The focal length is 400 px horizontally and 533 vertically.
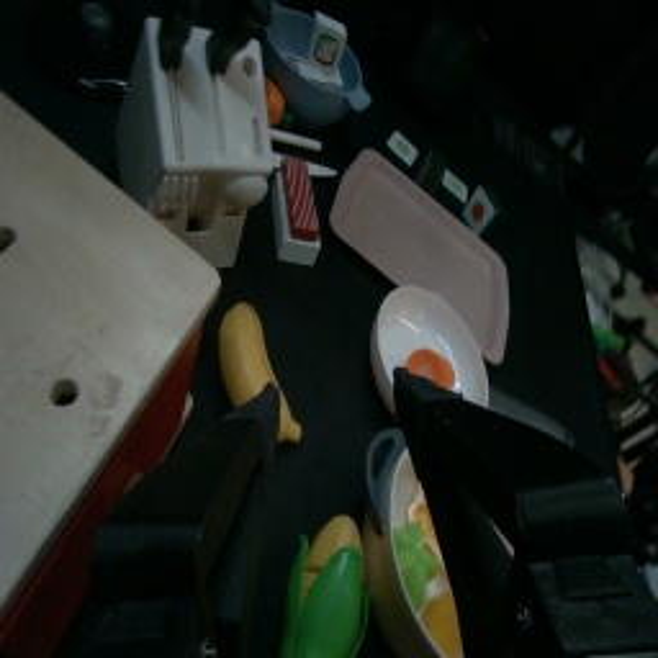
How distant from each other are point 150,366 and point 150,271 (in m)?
0.04

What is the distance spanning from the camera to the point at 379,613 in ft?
0.76

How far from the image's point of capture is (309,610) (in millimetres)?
207

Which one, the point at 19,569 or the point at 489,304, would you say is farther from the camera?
the point at 489,304

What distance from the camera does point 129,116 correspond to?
0.842 ft

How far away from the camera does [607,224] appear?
65.2 centimetres

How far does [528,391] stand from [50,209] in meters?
0.41

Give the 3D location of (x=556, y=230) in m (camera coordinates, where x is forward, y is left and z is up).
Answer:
(0.578, -0.328, 0.110)

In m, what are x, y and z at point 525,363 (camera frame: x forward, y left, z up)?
(0.423, -0.207, -0.025)

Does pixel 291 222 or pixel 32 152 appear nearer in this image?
pixel 32 152

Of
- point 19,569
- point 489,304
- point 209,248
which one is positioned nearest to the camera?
point 19,569

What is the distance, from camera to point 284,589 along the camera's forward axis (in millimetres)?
239

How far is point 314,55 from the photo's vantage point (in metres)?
0.42

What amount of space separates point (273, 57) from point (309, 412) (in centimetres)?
26.7

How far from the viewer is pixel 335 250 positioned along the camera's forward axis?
1.240 ft

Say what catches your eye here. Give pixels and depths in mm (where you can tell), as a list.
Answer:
- banana (250, 366): 263 mm
- egg (430, 368)
- white rack (194, 129): 219 mm
- flat pink board (412, 232): 436 mm

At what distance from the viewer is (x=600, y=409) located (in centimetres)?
44.5

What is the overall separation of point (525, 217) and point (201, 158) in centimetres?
48.0
